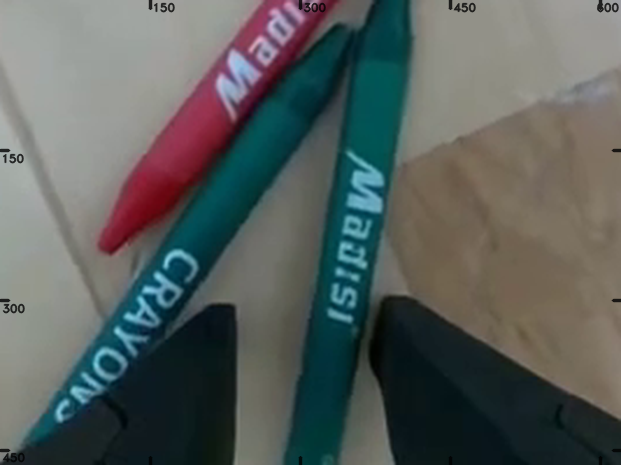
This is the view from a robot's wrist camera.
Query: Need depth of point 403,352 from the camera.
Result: 9.4cm
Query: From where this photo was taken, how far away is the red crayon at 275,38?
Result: 8.8cm
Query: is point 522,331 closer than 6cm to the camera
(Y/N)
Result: N
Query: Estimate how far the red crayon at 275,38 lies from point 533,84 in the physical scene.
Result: 3.1cm
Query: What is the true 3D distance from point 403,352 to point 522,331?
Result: 1.6cm
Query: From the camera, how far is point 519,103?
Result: 9.1cm
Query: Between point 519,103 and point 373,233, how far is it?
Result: 2.3cm
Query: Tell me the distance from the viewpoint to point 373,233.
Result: 9.0cm
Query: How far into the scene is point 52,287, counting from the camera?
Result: 9.7cm
